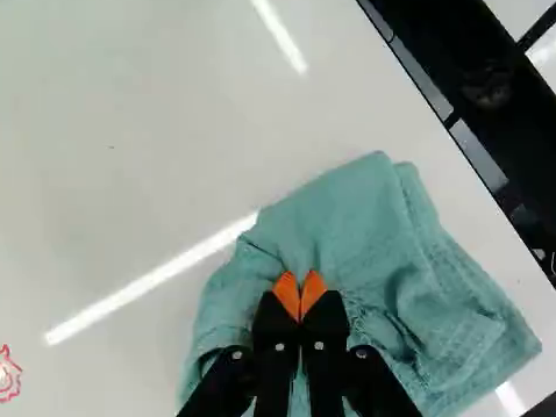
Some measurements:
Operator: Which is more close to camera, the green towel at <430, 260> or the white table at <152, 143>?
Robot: the green towel
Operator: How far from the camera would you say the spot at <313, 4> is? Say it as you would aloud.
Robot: two hundred forty-nine millimetres
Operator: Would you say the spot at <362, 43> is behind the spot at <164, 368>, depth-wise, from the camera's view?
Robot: yes
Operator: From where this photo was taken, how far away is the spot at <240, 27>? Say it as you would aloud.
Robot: two hundred fifty millimetres
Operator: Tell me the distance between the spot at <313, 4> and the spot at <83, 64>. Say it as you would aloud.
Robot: two hundred millimetres
